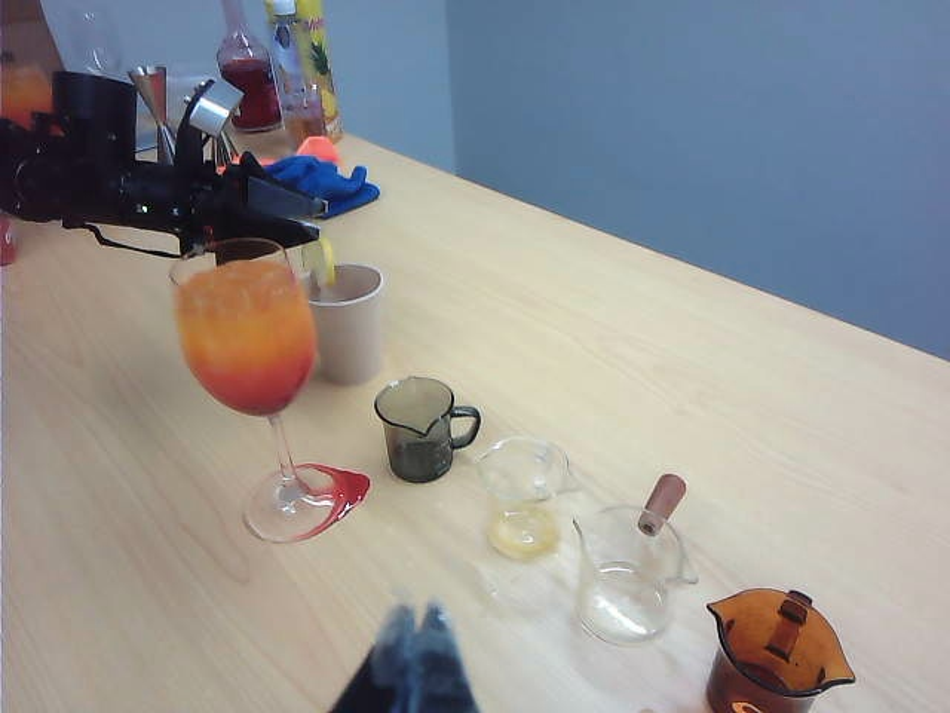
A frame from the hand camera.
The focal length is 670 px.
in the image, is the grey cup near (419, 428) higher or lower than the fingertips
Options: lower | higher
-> higher
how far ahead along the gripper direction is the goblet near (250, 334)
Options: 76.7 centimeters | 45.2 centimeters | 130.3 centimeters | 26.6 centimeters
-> 26.6 centimeters
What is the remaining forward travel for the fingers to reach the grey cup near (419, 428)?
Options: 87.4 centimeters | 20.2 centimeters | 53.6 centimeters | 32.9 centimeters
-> 32.9 centimeters
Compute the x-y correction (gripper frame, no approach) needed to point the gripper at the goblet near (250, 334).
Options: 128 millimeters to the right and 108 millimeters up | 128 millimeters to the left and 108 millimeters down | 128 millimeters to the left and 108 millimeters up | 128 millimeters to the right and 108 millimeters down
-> 128 millimeters to the left and 108 millimeters down
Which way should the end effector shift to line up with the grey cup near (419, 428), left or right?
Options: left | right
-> left
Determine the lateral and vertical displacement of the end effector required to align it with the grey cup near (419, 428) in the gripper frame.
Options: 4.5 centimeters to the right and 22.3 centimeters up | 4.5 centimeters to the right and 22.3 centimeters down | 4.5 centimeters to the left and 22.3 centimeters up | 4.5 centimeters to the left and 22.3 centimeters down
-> 4.5 centimeters to the left and 22.3 centimeters down
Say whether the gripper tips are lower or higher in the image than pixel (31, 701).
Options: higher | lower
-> higher
